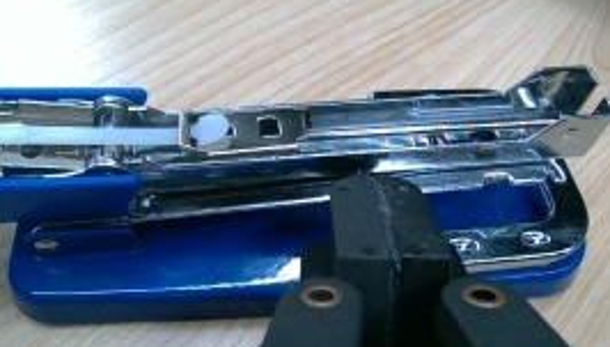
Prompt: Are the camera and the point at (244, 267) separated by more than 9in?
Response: No.

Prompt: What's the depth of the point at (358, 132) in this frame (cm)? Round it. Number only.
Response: 11

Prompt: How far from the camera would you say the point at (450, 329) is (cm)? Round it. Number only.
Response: 6

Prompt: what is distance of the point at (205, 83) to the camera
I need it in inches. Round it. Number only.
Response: 6

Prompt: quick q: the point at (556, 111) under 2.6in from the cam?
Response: No.

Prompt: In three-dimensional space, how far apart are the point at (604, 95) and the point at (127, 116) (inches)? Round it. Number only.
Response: 6

